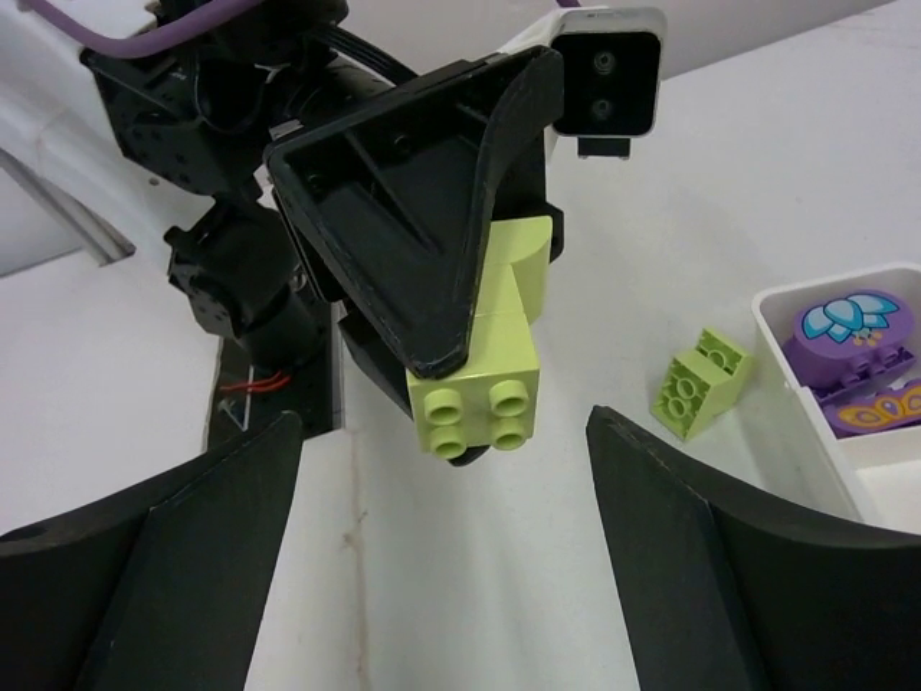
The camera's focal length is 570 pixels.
The yellow-green lego at pixel (705, 380) has a depth from the camera of 0.33 m.
Horizontally, the yellow-green lego at pixel (705, 380) is offset from the gripper to the right.
